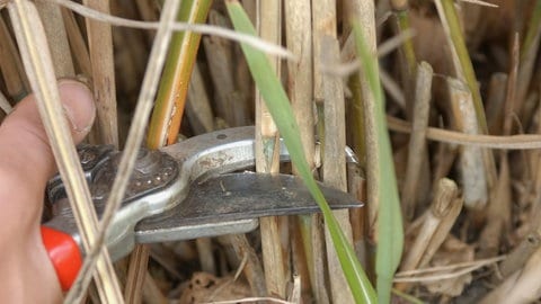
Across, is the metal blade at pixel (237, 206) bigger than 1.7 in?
No.

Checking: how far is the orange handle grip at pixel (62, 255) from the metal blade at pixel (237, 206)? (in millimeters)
59 mm.

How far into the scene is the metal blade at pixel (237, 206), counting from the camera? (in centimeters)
41.5 cm.

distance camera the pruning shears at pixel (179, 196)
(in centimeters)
41.5 cm.

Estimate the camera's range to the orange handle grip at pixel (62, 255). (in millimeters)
394 mm.

